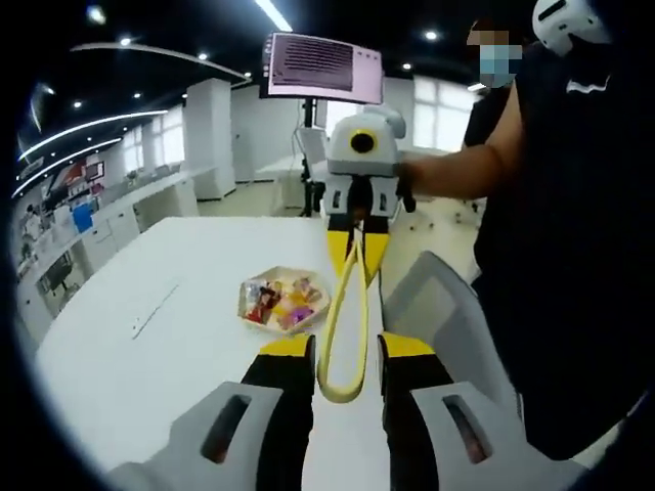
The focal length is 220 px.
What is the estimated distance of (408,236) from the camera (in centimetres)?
241.3

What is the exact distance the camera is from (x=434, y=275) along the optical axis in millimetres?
370

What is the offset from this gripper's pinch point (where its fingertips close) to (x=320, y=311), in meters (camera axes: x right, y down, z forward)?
(-0.044, 0.091, 0.302)

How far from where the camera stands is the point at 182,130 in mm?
3575

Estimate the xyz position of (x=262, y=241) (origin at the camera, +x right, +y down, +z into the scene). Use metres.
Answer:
(-0.287, -0.001, 0.730)

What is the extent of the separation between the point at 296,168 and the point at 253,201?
1.88 meters

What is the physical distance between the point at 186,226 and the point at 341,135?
40.00 inches

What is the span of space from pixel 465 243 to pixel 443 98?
12.121ft

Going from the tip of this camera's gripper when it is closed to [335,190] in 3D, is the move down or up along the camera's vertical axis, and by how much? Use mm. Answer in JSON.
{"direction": "up", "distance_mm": 105}

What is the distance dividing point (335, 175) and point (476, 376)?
1.026 ft

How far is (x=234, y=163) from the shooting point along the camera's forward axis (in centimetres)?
442.7

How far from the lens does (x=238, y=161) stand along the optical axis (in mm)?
4410

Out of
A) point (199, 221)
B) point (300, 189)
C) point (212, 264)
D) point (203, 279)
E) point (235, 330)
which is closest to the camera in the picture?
point (235, 330)

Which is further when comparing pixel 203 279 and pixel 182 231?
pixel 182 231

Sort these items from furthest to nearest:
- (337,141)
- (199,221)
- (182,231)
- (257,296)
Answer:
(199,221), (182,231), (257,296), (337,141)

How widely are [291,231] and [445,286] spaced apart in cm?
60.8

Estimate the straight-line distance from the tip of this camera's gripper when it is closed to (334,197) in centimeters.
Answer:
13.6

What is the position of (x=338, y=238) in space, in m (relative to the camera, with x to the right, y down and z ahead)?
(-0.005, -0.003, 0.189)

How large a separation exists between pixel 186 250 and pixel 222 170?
157.38 inches

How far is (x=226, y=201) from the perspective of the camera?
3.76m

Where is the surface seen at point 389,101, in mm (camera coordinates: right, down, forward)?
(995, -3050, 3910)

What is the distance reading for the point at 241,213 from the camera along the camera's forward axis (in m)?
3.14

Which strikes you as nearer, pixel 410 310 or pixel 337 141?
pixel 337 141

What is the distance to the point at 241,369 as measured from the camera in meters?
0.31

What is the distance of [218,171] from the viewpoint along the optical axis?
368.9cm

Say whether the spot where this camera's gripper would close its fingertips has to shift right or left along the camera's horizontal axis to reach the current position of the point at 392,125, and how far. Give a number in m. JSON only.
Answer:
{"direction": "right", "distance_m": 0.055}

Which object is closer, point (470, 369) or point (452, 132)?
point (470, 369)
